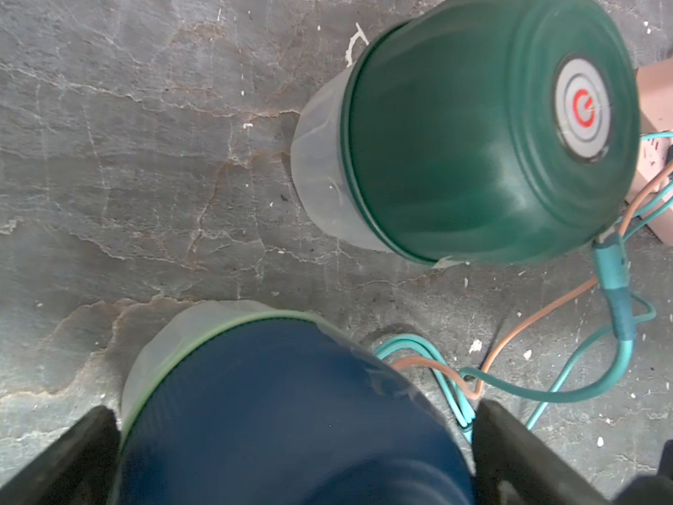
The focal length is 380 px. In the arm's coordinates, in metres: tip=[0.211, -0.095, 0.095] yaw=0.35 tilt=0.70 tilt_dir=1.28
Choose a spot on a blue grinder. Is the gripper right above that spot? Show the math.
Blue grinder: at (280, 480)
Where the gripper would land: (293, 430)
Offset right in the image ≈ -0.014 m
Offset up in the image ≈ 0.005 m (as if seen from straight overhead; perspective puts the point's pixel below the landing spot)
Image right, in the arm's axes = (cos(yaw), sin(yaw)) = (cos(0.35), sin(0.35)) = (0.939, 0.343)
Image up, in the arm's axes = (-sin(yaw), cos(yaw)) = (-0.343, 0.939)
Move = offset right × image right + offset up × image up = -0.014 × (0.939, 0.343) + 0.005 × (-0.343, 0.939) = (-0.015, 0.000) m
New position = tip + move = (0.211, -0.095) + (-0.015, 0.000) = (0.196, -0.095) m
Distance to move = √((-0.015)² + 0.000²) = 0.015 m
Lined up (within 0.02 m)? 0.015 < 0.02, so yes
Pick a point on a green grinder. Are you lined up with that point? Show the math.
Green grinder: at (482, 122)
Where the gripper would land: (293, 430)
Offset right in the image ≈ 0.043 m
Offset up in the image ≈ 0.072 m
Image right, in the arm's axes = (cos(yaw), sin(yaw)) = (cos(0.35), sin(0.35)) = (0.939, 0.343)
Image up, in the arm's axes = (-sin(yaw), cos(yaw)) = (-0.343, 0.939)
Move = offset right × image right + offset up × image up = 0.043 × (0.939, 0.343) + 0.072 × (-0.343, 0.939) = (0.016, 0.082) m
New position = tip + move = (0.211, -0.095) + (0.016, 0.082) = (0.227, -0.013) m
Distance to move = √(0.016² + 0.082²) = 0.084 m
Lined up (within 0.02 m)? 0.084 ≥ 0.02, so no
